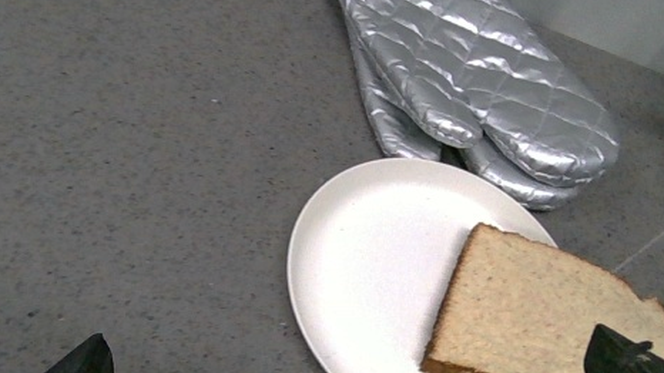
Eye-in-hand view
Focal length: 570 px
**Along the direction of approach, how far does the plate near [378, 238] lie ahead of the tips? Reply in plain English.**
About 246 mm along the axis.

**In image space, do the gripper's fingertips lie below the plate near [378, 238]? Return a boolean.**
True.

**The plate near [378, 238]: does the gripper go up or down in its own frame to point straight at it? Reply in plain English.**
To aim directly at the plate near [378, 238], the end effector must shift, in its own frame, down.

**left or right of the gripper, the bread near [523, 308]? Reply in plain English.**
Right for the bread near [523, 308].

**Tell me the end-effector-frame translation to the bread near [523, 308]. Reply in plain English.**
It's 130 mm right, 135 mm down and 197 mm forward.

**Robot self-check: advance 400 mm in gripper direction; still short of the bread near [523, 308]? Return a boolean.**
false

